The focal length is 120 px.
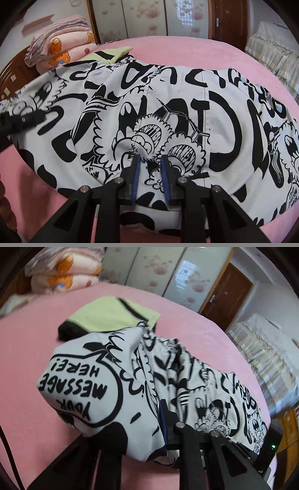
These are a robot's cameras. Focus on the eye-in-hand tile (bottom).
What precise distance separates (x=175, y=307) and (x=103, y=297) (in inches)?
29.18

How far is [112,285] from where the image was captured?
0.967 m

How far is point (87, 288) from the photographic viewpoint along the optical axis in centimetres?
67.5

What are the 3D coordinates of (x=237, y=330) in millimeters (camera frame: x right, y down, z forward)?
(1408, -624, 1379)

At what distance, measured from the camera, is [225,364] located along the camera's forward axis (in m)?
0.430

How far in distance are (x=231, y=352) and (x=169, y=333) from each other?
1.703 feet

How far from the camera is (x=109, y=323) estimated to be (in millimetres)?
289

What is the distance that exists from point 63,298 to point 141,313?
0.505 m

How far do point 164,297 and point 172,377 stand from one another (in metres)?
1.990

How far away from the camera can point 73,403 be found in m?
0.052

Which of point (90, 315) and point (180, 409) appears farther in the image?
point (90, 315)

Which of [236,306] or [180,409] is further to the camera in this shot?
[236,306]

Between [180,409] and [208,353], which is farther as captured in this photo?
[208,353]

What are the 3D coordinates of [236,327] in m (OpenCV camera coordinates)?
(1.443, -0.707, 1.416)

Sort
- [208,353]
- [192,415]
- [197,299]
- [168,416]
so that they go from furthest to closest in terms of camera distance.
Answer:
[197,299] > [208,353] > [192,415] > [168,416]

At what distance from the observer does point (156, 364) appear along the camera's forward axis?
0.759ft

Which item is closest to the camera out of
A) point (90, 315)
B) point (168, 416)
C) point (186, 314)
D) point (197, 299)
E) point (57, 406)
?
point (57, 406)

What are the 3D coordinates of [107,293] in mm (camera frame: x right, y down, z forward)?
(-303, -550, 665)

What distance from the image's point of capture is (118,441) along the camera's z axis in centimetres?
5.4

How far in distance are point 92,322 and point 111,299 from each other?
19.8 cm

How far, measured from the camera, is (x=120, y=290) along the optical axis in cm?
81.8

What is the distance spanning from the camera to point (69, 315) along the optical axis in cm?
31.2

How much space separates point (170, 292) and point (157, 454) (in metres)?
2.141
